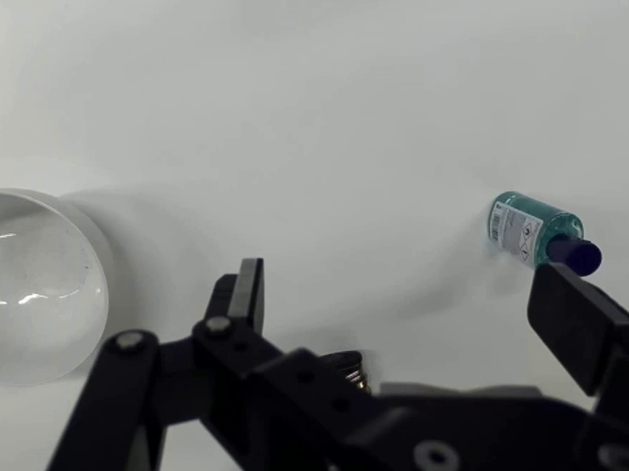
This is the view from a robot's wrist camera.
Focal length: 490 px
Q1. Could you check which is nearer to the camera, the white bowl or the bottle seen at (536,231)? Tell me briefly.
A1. That's the bottle.

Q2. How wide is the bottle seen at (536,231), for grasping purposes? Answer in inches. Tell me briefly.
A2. 1.8 inches wide.

